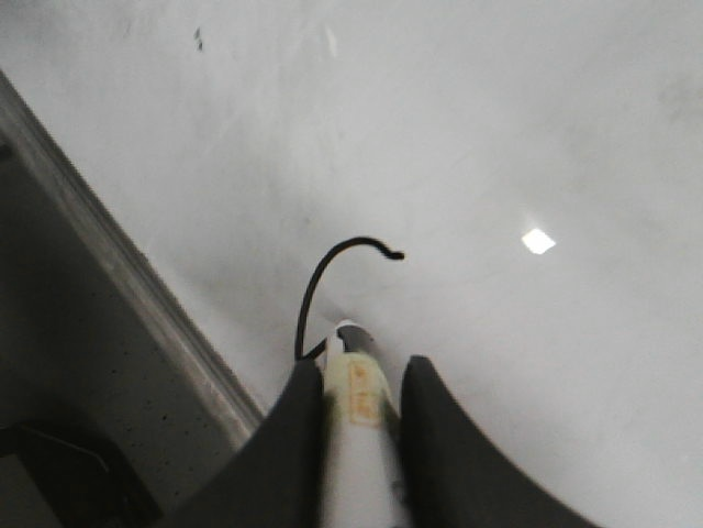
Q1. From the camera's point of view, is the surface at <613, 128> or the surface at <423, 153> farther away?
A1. In this photo, of the surface at <423, 153> and the surface at <613, 128>, the more distant one is the surface at <423, 153>.

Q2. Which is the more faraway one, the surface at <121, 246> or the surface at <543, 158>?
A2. Of the surface at <121, 246> and the surface at <543, 158>, the one farther from the camera is the surface at <121, 246>.

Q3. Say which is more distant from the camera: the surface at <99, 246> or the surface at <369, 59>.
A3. Checking the surface at <99, 246> against the surface at <369, 59>, the farther from the camera turns out to be the surface at <99, 246>.

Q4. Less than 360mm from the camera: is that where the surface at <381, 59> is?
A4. yes

